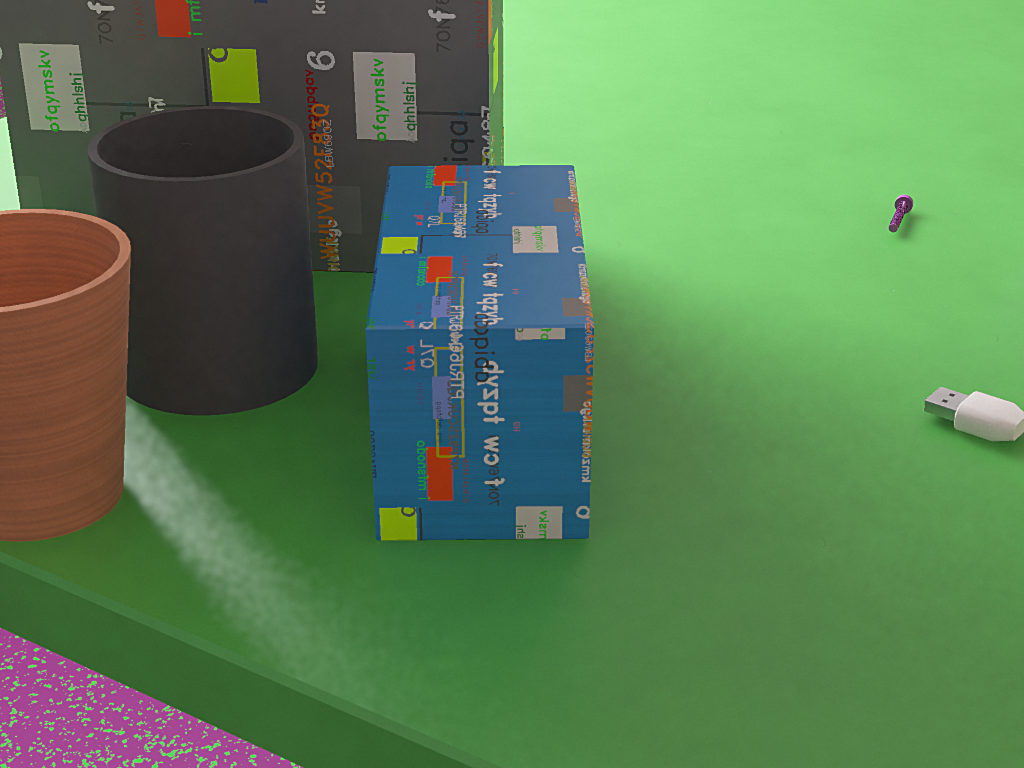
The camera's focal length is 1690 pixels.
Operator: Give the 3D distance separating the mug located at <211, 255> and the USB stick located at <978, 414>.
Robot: 25.3 centimeters
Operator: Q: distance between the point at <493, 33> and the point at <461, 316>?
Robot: 19.8 centimeters
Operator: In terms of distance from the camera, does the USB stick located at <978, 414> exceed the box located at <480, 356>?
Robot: Yes
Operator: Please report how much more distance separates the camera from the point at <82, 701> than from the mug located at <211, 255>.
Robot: 84.2 centimeters
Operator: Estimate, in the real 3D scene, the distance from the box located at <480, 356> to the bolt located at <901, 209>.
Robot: 30.1 centimeters
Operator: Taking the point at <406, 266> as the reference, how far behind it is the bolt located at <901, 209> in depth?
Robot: 20.7 centimeters
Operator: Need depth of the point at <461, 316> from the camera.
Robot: 47.3 centimeters
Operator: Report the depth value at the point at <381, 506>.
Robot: 49.5 centimeters
